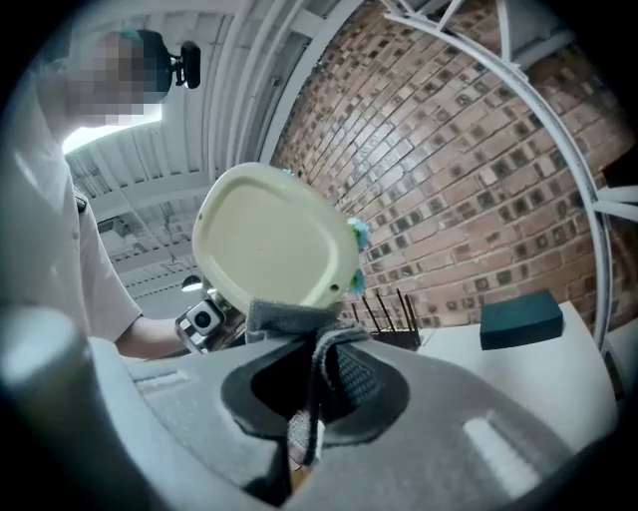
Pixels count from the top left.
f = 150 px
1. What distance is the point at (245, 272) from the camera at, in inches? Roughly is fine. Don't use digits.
Four inches
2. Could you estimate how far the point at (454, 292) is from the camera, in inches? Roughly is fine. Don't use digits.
Seventeen inches
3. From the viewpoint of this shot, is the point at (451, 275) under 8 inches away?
Nope
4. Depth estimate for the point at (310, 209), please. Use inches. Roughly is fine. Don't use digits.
Three inches
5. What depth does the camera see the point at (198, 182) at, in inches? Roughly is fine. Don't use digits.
Fifty-eight inches
